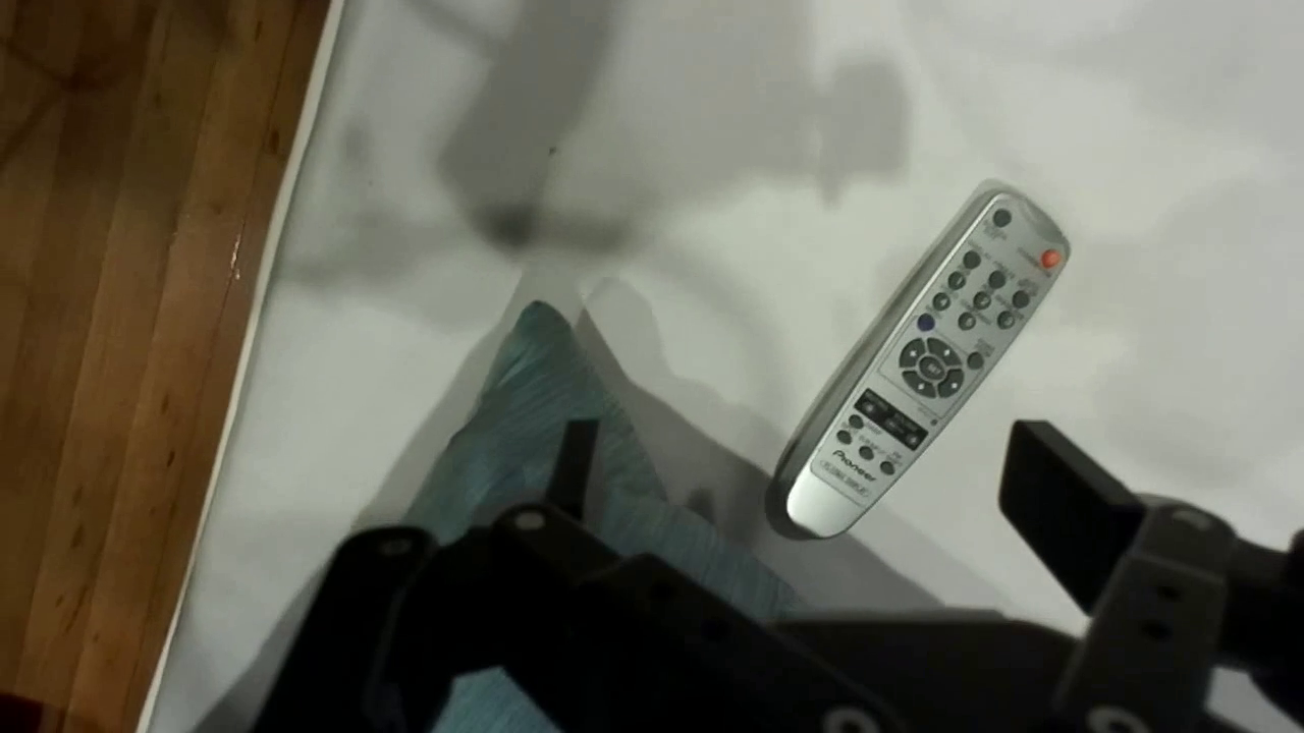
What's the overall length of the slim silver-grey remote control? Roughly is fine. Write numbers in words. -> one hundred sixty-five millimetres
what is distance of the plump teal-blue cushion-like cloth to the camera
Roughly is fine. Write numbers in words. -> two hundred fifty-seven millimetres
Please work out how wide the slim silver-grey remote control is. Roughly is fine. Write numbers in words. -> fifty millimetres
Compute the norm of the vector from the plump teal-blue cushion-like cloth @ column 545, row 390 to the slim silver-grey remote control @ column 962, row 306. Roughly is fine. Write numbers in words. -> one hundred seventy-five millimetres
How far is the slim silver-grey remote control from me, looking through this camera? Roughly is fine. Write numbers in words. -> three hundred eight millimetres
